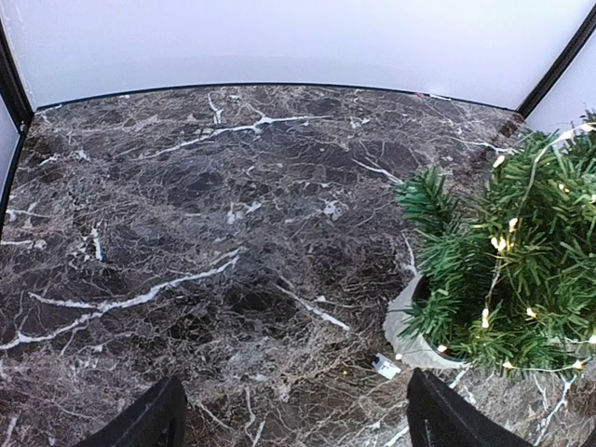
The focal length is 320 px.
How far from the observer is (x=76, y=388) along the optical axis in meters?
0.215

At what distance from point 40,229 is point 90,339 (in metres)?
0.142

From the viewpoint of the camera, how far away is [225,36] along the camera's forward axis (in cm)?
41.4

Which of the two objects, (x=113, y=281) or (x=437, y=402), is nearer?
(x=437, y=402)

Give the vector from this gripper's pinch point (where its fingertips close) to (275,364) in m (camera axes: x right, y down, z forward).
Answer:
(-0.016, 0.072, 0.178)

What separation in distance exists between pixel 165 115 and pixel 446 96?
0.604m

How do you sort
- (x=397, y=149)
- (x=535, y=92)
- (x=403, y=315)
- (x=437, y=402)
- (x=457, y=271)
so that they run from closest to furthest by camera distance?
(x=437, y=402), (x=457, y=271), (x=403, y=315), (x=397, y=149), (x=535, y=92)

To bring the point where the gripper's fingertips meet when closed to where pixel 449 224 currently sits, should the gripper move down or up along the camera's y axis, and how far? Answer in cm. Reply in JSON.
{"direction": "up", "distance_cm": 5.4}

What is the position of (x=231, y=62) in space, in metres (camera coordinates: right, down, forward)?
(-0.093, -0.256, 0.457)

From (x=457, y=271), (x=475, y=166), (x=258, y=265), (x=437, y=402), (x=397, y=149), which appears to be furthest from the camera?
(x=475, y=166)

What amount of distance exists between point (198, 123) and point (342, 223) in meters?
0.230

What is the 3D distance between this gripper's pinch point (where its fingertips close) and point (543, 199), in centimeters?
13.4

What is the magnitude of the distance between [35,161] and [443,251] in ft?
1.497

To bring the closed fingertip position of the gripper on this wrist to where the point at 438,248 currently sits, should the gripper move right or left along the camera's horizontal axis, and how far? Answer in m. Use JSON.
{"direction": "right", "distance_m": 0.083}

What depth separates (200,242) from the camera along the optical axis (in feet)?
1.041

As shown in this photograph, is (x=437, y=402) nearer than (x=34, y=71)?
Yes

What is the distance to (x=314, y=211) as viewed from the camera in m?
0.367

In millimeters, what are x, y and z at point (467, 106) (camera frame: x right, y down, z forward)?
(398, -266, 612)

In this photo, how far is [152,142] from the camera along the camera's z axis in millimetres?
371

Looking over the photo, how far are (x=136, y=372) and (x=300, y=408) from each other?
0.149m

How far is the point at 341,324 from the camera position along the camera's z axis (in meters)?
0.303

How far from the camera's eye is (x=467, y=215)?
0.422 metres

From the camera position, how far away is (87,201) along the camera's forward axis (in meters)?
0.310

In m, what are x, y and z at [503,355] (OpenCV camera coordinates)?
(0.121, 0.074, 0.144)

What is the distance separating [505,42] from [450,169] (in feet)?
1.277

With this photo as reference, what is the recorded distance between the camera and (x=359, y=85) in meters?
0.563

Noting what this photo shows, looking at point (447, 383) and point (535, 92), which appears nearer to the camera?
point (447, 383)
